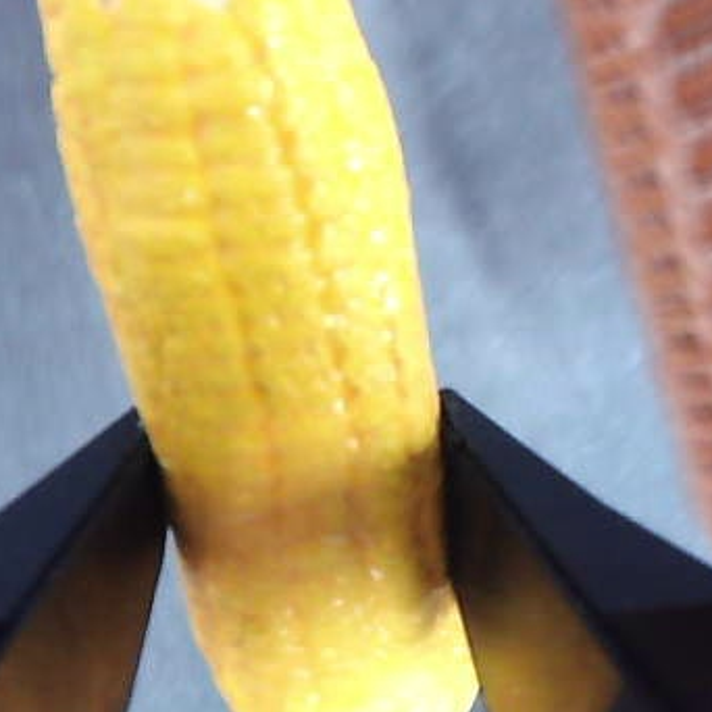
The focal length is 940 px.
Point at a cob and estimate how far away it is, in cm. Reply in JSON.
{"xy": [248, 255], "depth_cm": 15.1}
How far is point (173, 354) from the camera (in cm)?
15.7
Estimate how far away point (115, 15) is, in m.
0.14
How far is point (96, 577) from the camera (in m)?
0.15
